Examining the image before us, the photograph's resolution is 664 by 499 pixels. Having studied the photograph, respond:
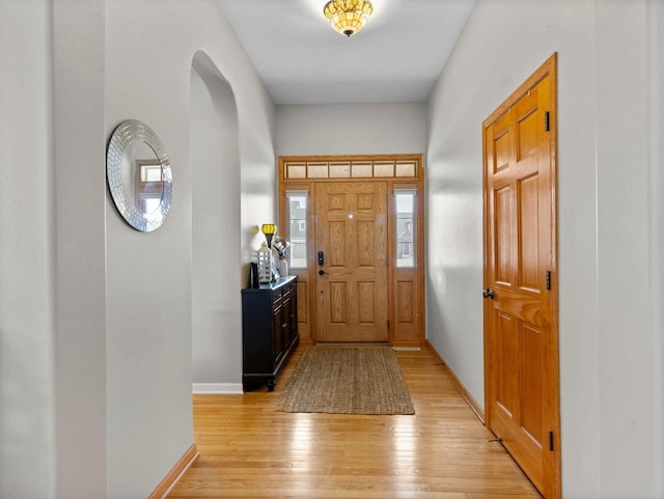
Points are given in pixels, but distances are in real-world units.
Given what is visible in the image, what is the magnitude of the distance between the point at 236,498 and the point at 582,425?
5.39 feet

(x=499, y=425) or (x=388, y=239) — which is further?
(x=388, y=239)

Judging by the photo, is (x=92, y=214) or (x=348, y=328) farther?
(x=348, y=328)

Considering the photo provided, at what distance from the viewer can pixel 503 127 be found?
236cm

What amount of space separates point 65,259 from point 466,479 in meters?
2.15

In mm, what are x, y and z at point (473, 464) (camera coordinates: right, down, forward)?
(814, 1235, 2236)

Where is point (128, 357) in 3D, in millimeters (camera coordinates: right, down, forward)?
(-884, 468, 1687)

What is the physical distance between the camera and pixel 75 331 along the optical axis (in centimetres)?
131

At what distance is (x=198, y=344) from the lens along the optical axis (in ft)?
11.1

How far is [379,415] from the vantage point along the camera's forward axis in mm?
2891

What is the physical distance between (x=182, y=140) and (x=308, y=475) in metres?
2.02

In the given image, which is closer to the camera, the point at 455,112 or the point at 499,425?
the point at 499,425

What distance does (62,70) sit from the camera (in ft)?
4.04

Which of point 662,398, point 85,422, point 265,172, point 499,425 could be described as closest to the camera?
point 662,398

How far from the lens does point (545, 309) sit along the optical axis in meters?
1.86

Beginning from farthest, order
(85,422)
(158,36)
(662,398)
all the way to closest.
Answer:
(158,36), (85,422), (662,398)

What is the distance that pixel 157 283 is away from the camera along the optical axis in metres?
1.93

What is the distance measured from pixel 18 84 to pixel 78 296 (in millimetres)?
683

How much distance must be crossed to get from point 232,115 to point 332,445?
2.69 meters

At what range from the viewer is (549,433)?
6.01 feet

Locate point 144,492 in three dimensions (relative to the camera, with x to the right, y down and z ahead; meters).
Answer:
(-0.87, 1.13, 1.81)

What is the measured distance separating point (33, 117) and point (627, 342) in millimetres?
1950

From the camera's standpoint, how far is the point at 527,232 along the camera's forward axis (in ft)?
6.79
